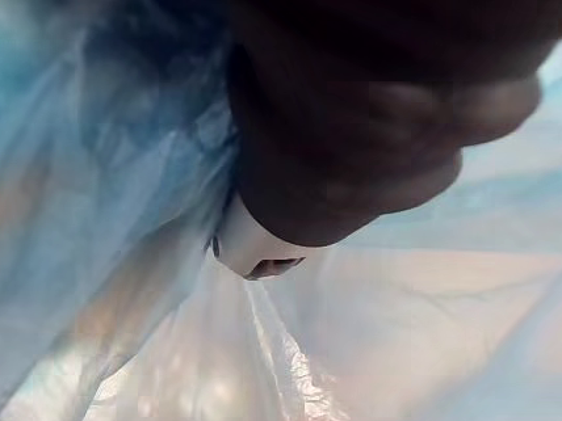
From where the picture was taken, the spot at pixel [125, 63] is about 6.9 cm away.
Of the spot at pixel [558, 9] and the spot at pixel [63, 167], the more remote from the camera is the spot at pixel [63, 167].
The depth at the spot at pixel [38, 236] is 7.3 cm.
A string stretched from the spot at pixel [558, 9] to the spot at pixel [38, 236] would measure 9.2 cm.
Looking through the camera, the spot at pixel [435, 159] is about 6.8 cm away.
The camera is separated from the spot at pixel [309, 85] by 6.5 cm.
